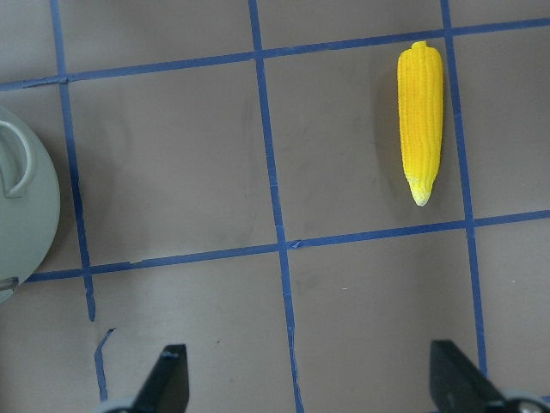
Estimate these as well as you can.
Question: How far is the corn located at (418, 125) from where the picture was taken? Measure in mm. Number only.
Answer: 451

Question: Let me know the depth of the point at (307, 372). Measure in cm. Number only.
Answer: 50.2

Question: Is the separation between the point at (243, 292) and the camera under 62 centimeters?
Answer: yes

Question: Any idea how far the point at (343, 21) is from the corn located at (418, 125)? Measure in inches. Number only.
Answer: 6.3

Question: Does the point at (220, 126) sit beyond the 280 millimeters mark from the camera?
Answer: yes

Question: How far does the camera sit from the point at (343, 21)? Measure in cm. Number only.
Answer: 48.7

